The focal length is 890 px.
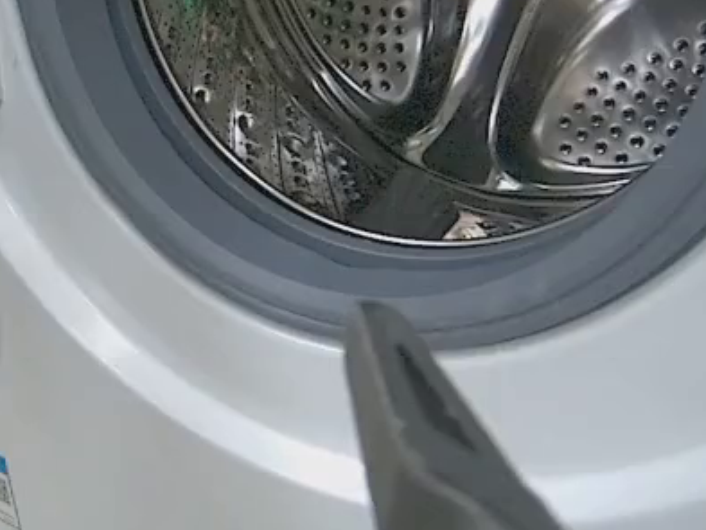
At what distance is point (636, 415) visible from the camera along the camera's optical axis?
0.38 m

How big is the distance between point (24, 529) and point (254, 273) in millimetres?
319

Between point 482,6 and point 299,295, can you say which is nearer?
point 299,295

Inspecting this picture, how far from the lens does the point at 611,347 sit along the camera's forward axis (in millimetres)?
377

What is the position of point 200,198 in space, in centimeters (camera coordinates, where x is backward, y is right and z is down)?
(-47.0, -8.1, -3.6)

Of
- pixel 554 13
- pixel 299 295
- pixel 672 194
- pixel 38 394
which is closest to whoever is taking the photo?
pixel 672 194

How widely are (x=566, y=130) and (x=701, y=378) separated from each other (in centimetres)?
39.5

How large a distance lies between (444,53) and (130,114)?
0.35 meters

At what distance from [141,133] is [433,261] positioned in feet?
0.56

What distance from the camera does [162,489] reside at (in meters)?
0.52

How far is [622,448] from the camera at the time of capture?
0.39 m

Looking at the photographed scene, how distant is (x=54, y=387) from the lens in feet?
1.71

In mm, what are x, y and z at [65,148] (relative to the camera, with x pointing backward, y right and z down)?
(-458, -153, -64)

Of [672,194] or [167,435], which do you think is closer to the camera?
[672,194]

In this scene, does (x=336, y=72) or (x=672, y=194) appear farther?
(x=336, y=72)

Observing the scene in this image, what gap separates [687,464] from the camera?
378 mm

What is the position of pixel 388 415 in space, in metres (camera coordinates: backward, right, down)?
(-0.093, 0.003, 0.015)

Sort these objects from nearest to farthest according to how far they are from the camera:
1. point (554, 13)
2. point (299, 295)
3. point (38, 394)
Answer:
point (299, 295), point (38, 394), point (554, 13)

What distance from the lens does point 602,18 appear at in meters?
0.69

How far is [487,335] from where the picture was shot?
0.40 metres

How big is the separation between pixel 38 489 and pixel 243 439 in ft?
0.64

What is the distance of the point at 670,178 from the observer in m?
0.34

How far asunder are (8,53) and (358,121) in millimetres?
385
